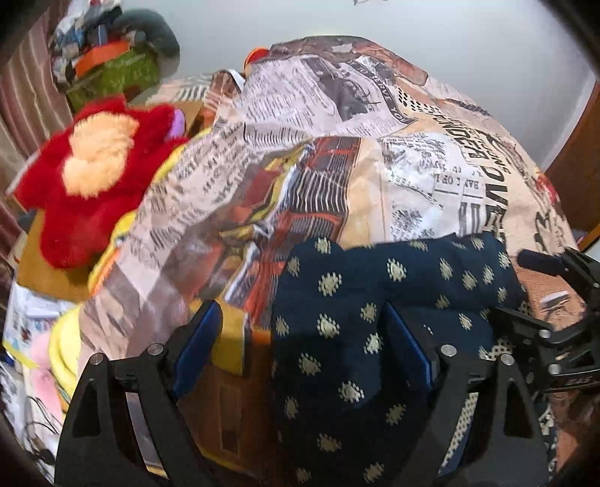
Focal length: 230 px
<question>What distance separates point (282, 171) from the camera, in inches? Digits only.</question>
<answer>8.5</answer>
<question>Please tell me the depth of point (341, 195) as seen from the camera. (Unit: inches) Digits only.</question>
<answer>8.4</answer>
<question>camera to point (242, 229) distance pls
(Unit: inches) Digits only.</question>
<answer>6.8</answer>
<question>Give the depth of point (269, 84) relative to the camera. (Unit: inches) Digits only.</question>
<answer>12.6</answer>
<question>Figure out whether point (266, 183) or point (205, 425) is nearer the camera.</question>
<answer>point (205, 425)</answer>
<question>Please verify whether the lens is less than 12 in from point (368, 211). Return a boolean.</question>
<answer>true</answer>
